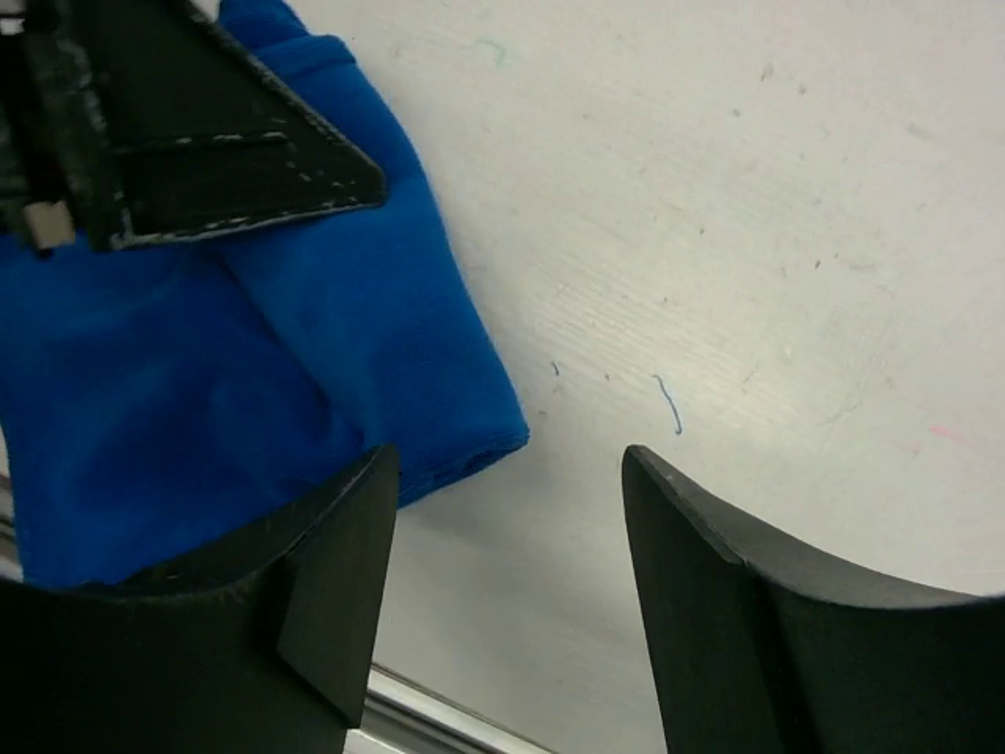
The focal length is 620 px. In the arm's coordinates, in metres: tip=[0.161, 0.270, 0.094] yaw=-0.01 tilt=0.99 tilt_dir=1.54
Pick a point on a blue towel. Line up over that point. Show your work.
Blue towel: pixel (186, 385)
Going straight down, the gripper lands at: (504, 459)
Gap right in the image ≈ -0.106 m
Gap up in the image ≈ 0.024 m
Image right, in the arm's axes = (cos(yaw), sin(yaw)) = (cos(-0.01), sin(-0.01)) = (1.000, -0.010)
Image up, in the arm's axes = (-sin(yaw), cos(yaw)) = (0.010, 1.000)
Move = gap right * image right + gap up * image up = -0.106 * (1.000, -0.010) + 0.024 * (0.010, 1.000) = (-0.106, 0.025) m
Goal = tip + move = (0.161, 0.270) + (-0.106, 0.025) = (0.055, 0.295) m
Distance to move = sqrt((-0.106)^2 + 0.025^2) = 0.109 m
Lined up before the move (within 0.02 m)? 0.109 >= 0.02, so no
